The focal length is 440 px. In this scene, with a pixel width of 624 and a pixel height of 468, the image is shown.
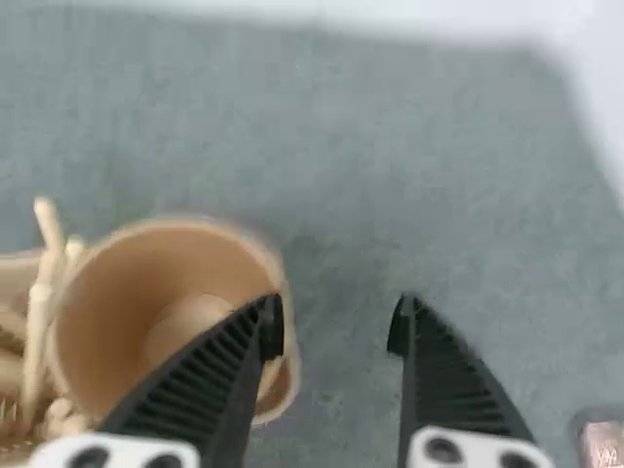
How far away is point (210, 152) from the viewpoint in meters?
0.377

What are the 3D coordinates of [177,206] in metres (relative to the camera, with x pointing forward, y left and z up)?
(0.353, 0.104, 0.021)

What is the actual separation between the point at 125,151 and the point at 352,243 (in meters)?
0.201

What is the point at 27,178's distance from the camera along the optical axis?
339 millimetres

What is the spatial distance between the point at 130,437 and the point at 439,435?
0.173 feet

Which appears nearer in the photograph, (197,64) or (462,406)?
(462,406)

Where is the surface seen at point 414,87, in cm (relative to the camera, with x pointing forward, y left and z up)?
(45.1, -10.9, 14.7)

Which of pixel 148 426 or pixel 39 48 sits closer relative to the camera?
pixel 148 426

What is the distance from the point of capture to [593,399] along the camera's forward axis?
36.5cm

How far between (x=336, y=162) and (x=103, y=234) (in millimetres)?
202

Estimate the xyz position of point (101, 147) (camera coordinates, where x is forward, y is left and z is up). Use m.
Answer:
(0.359, 0.166, 0.068)

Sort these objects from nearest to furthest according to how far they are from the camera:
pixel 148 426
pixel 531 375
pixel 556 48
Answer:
pixel 148 426
pixel 531 375
pixel 556 48

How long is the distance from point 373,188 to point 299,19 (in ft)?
0.651

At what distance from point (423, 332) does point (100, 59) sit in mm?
391

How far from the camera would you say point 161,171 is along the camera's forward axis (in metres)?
0.362

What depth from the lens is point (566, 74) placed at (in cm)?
50.4

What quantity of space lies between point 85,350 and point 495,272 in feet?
1.105

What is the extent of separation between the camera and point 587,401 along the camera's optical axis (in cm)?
36.3

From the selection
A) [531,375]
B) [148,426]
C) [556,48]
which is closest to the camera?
[148,426]

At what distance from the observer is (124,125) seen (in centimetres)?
37.1

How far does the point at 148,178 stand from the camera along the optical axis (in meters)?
0.357

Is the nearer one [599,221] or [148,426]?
[148,426]

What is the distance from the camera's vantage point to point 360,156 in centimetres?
40.7
